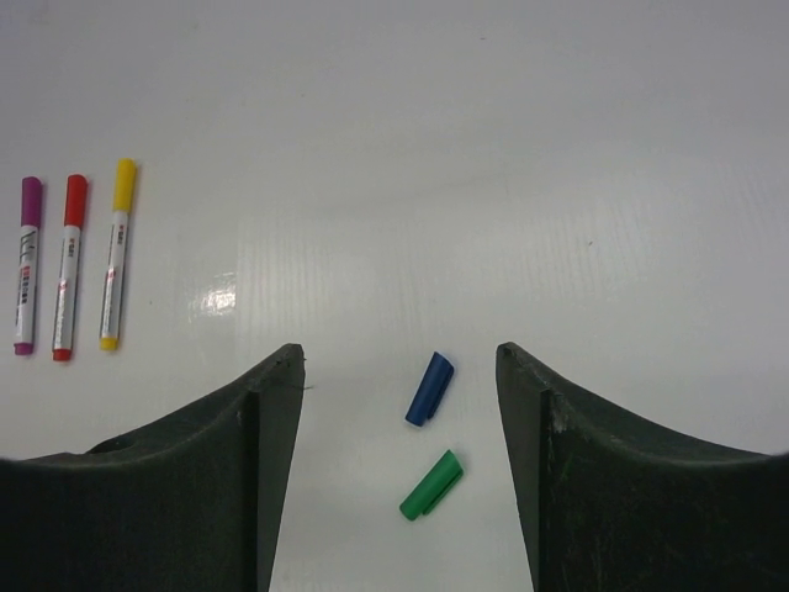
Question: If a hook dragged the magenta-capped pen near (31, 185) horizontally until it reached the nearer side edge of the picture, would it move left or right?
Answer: left

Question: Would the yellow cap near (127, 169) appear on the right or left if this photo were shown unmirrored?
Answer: left

